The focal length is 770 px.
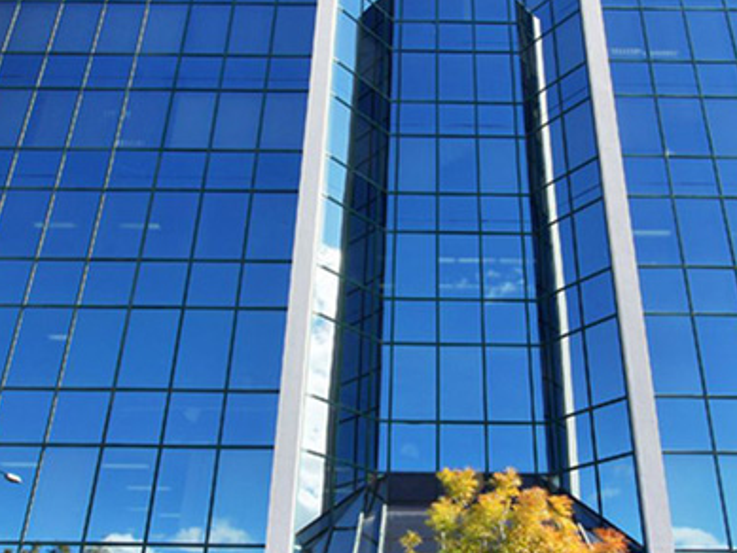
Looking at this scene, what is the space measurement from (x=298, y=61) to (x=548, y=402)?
13759 millimetres

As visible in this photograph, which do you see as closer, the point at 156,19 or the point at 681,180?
the point at 681,180

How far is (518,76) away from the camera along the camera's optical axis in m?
28.4

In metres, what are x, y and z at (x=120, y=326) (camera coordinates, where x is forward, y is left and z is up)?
(21.67, 6.73, -1.40)

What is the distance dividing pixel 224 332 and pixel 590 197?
37.6 ft

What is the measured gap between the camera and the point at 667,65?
2470 cm

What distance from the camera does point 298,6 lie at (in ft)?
89.8

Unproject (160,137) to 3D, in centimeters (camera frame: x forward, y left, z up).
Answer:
(2499, 647, 433)

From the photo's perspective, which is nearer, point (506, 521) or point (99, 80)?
point (506, 521)

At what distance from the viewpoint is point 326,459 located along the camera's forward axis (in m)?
20.4

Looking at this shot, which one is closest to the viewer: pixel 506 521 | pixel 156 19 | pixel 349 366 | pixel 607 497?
pixel 506 521

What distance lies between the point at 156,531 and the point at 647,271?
1447 centimetres

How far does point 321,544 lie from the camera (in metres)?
18.1

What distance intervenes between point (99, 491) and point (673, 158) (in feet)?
60.6

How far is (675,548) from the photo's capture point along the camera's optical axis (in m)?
17.3

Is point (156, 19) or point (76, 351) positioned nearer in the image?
point (76, 351)

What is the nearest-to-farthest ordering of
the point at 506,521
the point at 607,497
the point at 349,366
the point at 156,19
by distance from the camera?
the point at 506,521 → the point at 607,497 → the point at 349,366 → the point at 156,19

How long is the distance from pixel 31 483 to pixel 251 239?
339 inches

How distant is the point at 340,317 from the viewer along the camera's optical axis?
22.6 meters

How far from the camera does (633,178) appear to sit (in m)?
22.6

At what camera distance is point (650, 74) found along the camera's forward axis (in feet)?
80.5

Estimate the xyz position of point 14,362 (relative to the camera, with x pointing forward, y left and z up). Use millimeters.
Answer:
(21216, 9351, -2324)

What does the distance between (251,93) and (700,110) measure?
14308 mm
